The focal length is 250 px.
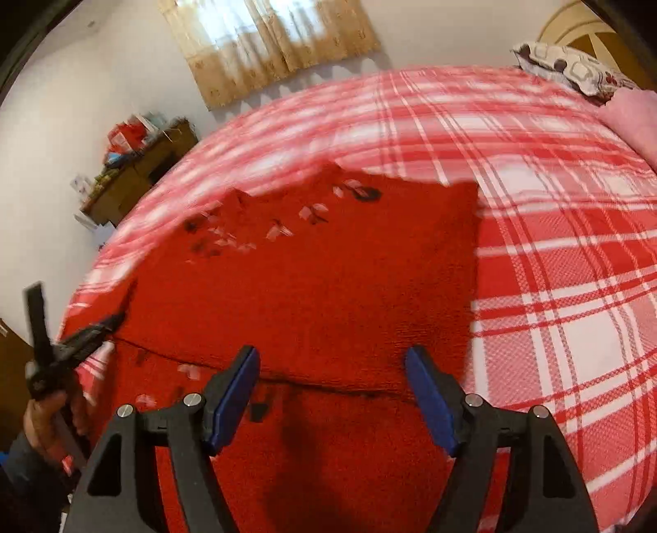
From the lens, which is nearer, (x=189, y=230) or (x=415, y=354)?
(x=415, y=354)

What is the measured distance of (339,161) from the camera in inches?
11.02

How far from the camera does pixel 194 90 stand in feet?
4.907

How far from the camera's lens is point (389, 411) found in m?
0.103

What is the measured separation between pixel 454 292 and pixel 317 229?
0.122 meters

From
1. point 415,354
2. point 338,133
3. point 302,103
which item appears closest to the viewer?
point 415,354

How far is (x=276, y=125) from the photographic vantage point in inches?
21.54

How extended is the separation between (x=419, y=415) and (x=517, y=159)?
0.873 ft

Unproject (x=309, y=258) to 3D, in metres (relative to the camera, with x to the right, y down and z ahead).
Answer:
(-0.016, -0.019, 0.188)

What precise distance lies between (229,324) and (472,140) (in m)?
0.324

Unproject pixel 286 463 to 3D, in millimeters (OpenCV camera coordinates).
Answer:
(-22, 90, 101)

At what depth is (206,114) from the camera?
1.715 m

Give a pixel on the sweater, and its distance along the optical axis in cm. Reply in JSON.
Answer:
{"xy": [328, 267], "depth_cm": 17.4}

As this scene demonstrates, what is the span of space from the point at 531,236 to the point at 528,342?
8.5 cm

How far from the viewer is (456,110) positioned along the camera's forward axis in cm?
30.0

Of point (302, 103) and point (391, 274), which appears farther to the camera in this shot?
point (302, 103)

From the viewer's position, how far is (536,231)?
0.140 meters

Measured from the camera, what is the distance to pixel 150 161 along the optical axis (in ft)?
4.740
